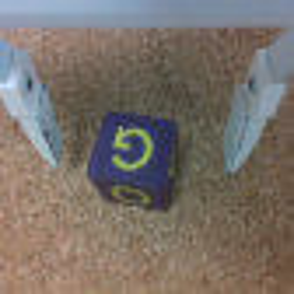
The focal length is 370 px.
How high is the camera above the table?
178 mm
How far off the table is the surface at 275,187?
0 mm
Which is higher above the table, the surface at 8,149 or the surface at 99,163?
the surface at 99,163
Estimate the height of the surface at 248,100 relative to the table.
47 mm
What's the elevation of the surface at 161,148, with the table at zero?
35 mm
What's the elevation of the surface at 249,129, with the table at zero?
37 mm
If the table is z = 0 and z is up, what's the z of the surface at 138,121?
35 mm
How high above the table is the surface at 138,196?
18 mm
